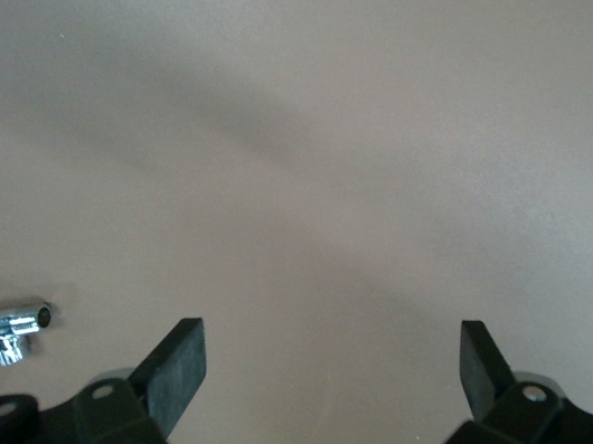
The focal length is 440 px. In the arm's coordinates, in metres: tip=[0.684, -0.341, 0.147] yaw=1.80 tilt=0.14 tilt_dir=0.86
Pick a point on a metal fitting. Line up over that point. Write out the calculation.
Metal fitting: pixel (18, 321)
Where the gripper would land: (326, 224)
Error right in the image ≈ -0.213 m
Error up in the image ≈ -0.055 m
Image right, in the arm's axes = (cos(yaw), sin(yaw)) = (cos(1.80), sin(1.80)) = (-0.227, 0.974)
Image up, in the arm's axes = (-sin(yaw), cos(yaw)) = (-0.974, -0.227)
Move = error right × image right + error up × image up = -0.213 × (-0.227, 0.974) + (-0.055) × (-0.974, -0.227) = (0.102, -0.195) m
Target = tip + move = (0.684, -0.341) + (0.102, -0.195) = (0.786, -0.536) m
Length of the move = √(0.102² + (-0.195)²) = 0.220 m
Lined up already (within 0.02 m)? 0.220 ≥ 0.02, so no
